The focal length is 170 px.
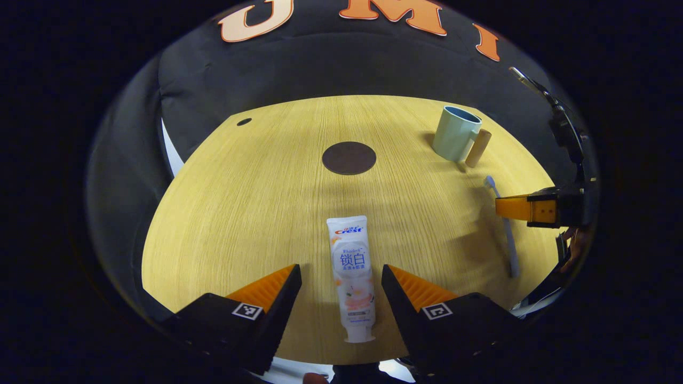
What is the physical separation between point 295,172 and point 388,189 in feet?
0.509

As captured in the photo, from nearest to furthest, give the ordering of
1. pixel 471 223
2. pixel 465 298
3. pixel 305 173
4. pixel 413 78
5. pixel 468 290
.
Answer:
pixel 465 298 < pixel 468 290 < pixel 471 223 < pixel 305 173 < pixel 413 78

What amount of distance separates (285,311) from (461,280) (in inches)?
7.89

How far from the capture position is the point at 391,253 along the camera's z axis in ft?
0.611

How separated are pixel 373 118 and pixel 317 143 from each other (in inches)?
6.96

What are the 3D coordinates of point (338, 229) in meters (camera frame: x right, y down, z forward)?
(-0.003, 0.039, 0.179)

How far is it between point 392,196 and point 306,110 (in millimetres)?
408

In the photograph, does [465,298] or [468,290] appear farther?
[468,290]

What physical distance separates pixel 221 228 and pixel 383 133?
0.374 metres

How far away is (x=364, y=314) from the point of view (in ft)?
0.407

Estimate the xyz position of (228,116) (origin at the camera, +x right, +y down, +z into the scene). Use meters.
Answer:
(-0.476, -0.383, 0.524)

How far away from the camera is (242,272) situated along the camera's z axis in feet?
0.575

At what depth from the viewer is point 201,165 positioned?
0.327m

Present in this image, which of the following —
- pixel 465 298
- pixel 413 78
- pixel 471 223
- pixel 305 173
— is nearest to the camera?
pixel 465 298

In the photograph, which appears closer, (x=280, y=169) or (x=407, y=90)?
(x=280, y=169)

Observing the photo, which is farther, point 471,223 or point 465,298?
point 471,223

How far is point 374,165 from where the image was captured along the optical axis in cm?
28.0

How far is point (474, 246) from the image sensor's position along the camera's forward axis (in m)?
0.176

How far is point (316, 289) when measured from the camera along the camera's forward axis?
0.164 metres

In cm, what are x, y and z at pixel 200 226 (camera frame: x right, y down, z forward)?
(-24.4, 5.9, 21.8)

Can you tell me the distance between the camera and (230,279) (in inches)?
6.58

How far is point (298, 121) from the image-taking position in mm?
404

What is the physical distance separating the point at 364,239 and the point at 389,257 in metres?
0.047
